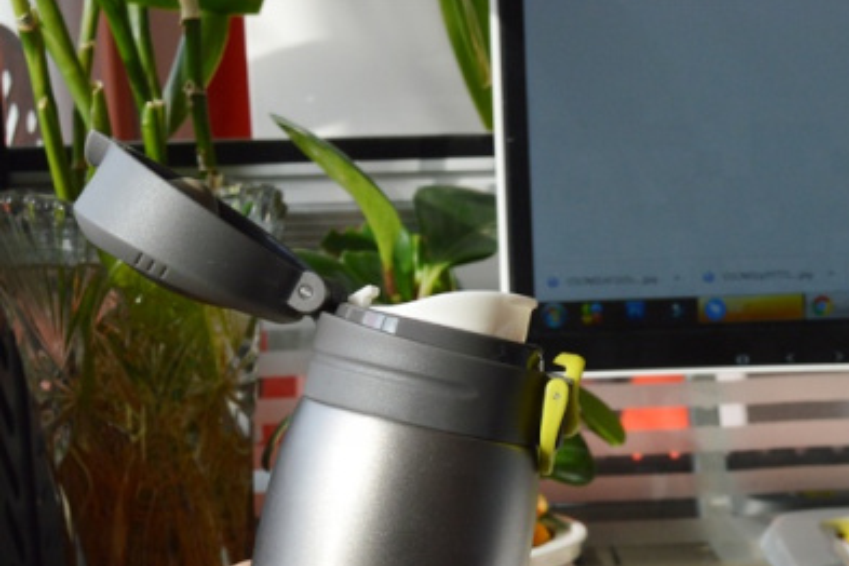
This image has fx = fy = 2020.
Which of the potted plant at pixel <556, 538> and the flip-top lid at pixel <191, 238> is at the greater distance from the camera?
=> potted plant
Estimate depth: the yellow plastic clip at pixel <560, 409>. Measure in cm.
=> 48.8
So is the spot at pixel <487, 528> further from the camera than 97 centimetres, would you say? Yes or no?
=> No.
